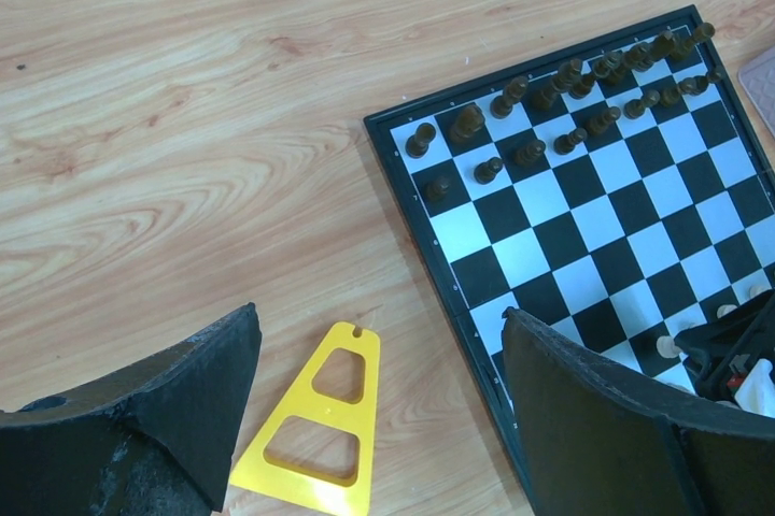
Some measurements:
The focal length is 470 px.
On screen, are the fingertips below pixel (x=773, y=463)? No.
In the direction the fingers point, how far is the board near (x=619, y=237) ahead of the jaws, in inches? About 6.4 in.
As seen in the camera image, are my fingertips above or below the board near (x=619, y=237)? Below.
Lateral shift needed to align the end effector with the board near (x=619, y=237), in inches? 7.2 in right.
